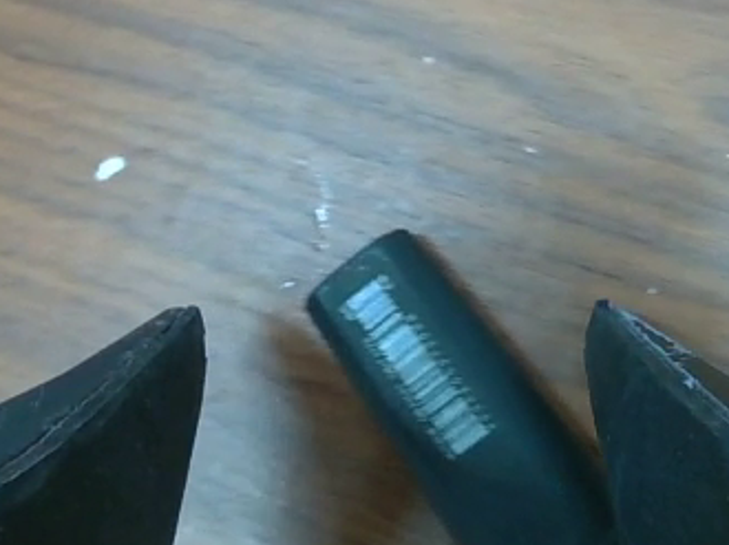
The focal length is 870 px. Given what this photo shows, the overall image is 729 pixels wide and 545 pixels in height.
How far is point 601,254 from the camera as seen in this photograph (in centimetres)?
15.2

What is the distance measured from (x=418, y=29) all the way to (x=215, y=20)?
0.042 metres

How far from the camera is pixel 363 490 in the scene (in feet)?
0.534

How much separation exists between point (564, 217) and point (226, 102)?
2.74 inches

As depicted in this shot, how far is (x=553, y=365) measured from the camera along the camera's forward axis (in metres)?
0.154

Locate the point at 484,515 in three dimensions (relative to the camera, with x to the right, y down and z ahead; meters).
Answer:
(0.019, 0.039, 0.141)

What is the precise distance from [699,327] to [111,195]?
4.56 inches

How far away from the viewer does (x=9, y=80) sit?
0.608 feet

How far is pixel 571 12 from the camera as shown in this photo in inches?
6.07

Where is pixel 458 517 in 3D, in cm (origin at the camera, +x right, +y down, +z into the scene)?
(1.5, 4.0, 14.4)

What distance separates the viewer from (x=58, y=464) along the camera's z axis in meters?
0.088

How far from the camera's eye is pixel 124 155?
17.8cm

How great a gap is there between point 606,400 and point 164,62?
10.8 cm

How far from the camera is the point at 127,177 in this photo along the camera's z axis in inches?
6.98

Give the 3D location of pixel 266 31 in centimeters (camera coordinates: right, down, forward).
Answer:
(-1.9, -4.8, 17.0)

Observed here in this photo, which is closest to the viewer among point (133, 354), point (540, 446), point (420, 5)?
point (133, 354)

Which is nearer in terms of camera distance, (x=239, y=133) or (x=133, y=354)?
(x=133, y=354)

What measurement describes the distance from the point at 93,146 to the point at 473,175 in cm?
7.9

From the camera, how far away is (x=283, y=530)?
0.547ft

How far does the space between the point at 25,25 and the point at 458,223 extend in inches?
4.05

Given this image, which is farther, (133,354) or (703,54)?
(703,54)

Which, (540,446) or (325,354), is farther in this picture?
(325,354)

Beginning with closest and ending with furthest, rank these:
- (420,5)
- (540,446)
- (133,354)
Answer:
(133,354) → (540,446) → (420,5)
